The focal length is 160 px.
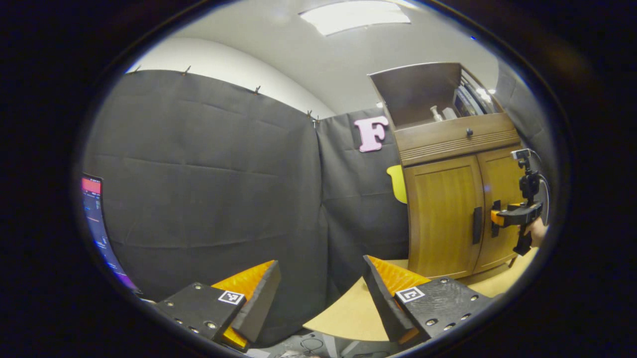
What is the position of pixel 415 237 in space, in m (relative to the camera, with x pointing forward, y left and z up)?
(0.359, -0.272, -0.177)

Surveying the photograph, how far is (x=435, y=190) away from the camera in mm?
353

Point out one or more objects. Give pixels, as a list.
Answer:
- table (348, 318)

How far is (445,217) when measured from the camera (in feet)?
1.063

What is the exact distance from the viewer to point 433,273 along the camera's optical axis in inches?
11.90

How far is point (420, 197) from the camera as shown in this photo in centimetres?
37.2

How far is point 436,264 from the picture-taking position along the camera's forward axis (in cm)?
30.5

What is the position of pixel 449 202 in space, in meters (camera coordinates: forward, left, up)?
(0.325, -0.361, -0.064)

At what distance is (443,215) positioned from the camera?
1.079 ft

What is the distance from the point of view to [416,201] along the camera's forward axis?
0.376m

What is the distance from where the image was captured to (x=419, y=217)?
0.363 metres
